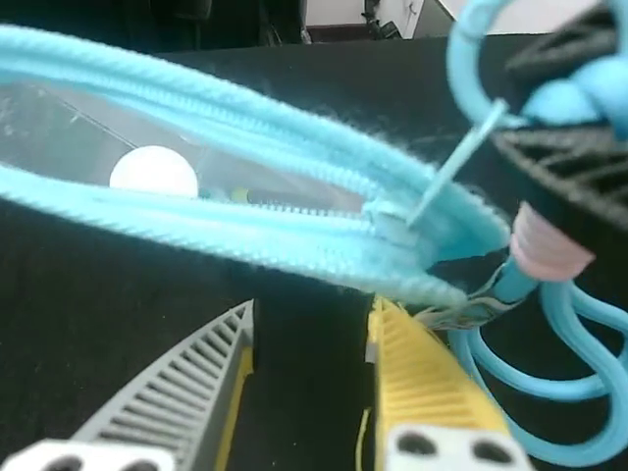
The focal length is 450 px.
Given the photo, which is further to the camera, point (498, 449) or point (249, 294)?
point (249, 294)

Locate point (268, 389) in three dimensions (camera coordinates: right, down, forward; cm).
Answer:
(-1.9, 8.7, 24.5)

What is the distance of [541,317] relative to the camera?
0.281 meters

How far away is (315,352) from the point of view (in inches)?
10.23

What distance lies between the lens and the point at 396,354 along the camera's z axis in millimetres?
106

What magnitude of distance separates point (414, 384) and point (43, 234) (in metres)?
0.286

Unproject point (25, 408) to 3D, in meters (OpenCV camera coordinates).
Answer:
(-0.145, 0.093, 0.232)

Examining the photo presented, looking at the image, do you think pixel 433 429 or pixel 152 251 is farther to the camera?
pixel 152 251

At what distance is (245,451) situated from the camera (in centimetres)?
22.5

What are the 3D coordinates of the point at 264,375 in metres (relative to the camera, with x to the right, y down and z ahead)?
(-0.022, 0.081, 0.249)

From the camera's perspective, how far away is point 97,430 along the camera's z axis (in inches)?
3.25

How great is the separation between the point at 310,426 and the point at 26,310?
0.180m

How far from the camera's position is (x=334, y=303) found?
27.9 centimetres

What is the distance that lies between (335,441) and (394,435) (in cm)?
16.9

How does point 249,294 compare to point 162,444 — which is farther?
point 249,294

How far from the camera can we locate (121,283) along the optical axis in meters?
0.281

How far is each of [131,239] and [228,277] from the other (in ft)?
0.239

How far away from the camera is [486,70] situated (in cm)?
42.0

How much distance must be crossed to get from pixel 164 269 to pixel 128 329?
4.4 cm

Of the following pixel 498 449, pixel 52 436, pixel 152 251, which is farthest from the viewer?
pixel 152 251

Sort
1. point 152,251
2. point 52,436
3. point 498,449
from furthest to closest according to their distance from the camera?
point 152,251 → point 52,436 → point 498,449

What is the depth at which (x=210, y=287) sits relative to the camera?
11.12 inches

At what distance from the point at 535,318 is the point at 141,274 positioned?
0.818 feet
